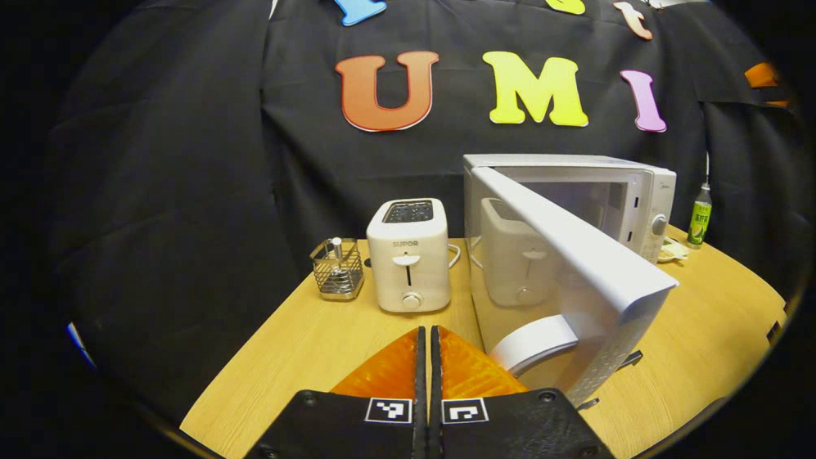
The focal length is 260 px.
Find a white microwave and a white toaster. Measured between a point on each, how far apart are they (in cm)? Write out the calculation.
White microwave: pixel (613, 191), depth ~ 43.1 cm
White toaster: pixel (409, 223), depth ~ 38.8 cm
Difference in the image plane ~ 39.9 cm
Depth difference = 43.1 - 38.8 = 4.3 cm
Straight-line distance = sqrt(difference in the image plane**2 + depth difference**2) = sqrt(39.9**2 + 4.3**2) = 40.1 cm
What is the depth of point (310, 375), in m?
0.248
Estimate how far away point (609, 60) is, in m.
0.644
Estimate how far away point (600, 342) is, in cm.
8.1
